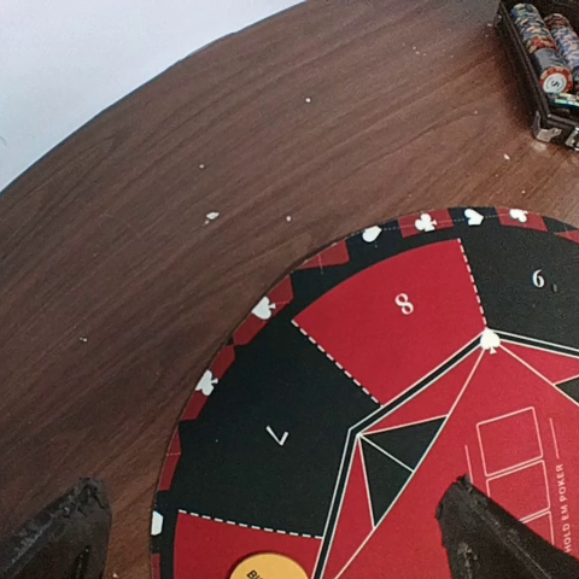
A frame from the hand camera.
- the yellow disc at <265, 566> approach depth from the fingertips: 5.8 centimeters
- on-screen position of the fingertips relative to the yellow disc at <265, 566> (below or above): above
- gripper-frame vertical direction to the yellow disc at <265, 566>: down
